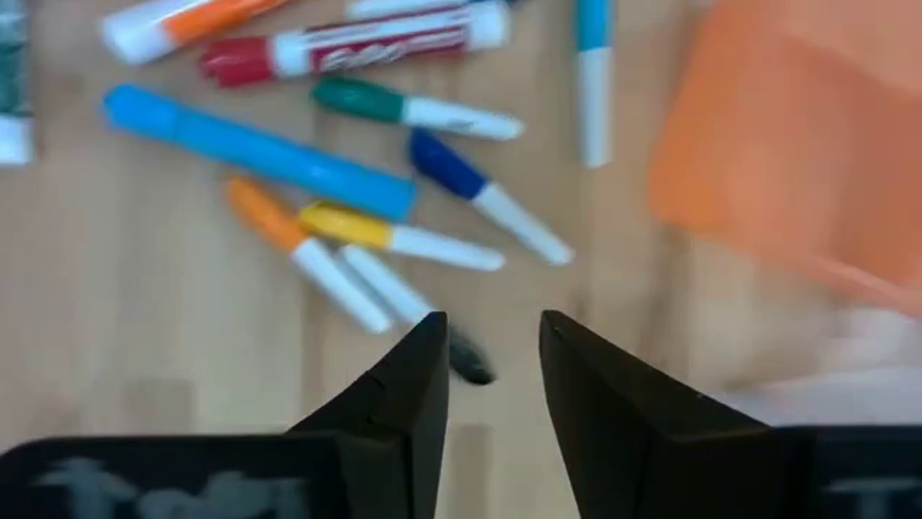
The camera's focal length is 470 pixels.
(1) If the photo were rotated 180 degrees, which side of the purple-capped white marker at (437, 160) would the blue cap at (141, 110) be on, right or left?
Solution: right
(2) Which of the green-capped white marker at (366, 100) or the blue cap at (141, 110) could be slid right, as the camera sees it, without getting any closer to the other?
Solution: the green-capped white marker
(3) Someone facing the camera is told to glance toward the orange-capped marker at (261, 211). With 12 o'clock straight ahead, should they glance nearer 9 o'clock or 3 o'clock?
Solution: 3 o'clock
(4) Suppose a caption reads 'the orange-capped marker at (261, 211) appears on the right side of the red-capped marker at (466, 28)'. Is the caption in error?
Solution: yes
